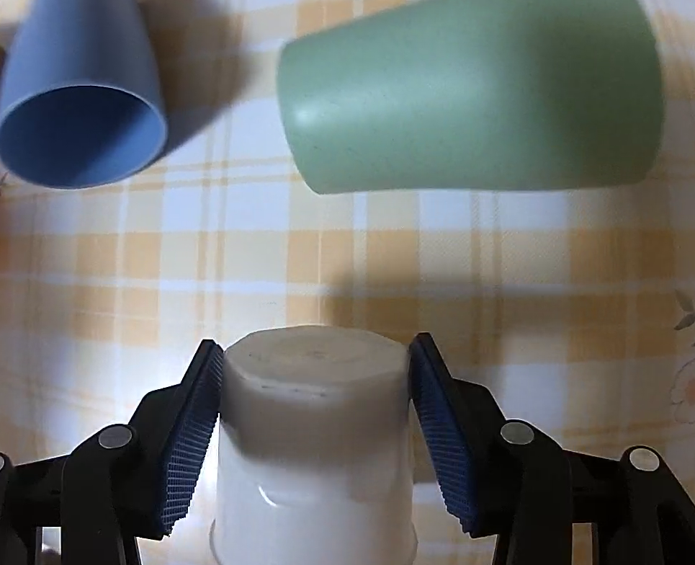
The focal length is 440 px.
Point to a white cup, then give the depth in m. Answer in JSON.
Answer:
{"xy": [314, 457], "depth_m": 0.092}

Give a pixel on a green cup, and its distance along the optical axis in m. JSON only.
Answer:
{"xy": [472, 81], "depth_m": 0.099}

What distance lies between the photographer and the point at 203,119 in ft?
0.574

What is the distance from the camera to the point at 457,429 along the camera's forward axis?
0.262 ft

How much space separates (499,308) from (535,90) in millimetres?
82

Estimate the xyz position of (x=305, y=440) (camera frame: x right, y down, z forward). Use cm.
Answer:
(-0.9, 3.4, 9.2)

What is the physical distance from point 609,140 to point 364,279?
0.317 ft

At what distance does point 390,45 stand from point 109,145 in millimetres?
139

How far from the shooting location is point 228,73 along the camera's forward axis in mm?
174

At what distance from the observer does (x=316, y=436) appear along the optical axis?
9.3 centimetres

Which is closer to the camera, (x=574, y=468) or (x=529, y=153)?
(x=574, y=468)

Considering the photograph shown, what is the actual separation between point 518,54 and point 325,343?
8.7 centimetres

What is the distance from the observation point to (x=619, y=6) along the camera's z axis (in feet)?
0.269

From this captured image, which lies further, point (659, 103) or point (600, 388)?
point (600, 388)

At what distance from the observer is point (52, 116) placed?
0.159 meters

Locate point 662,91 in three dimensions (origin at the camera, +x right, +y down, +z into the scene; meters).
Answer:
(0.081, -0.045, 0.084)

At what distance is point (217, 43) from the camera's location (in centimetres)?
17.6

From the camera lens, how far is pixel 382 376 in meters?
0.100

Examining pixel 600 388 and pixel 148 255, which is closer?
pixel 600 388
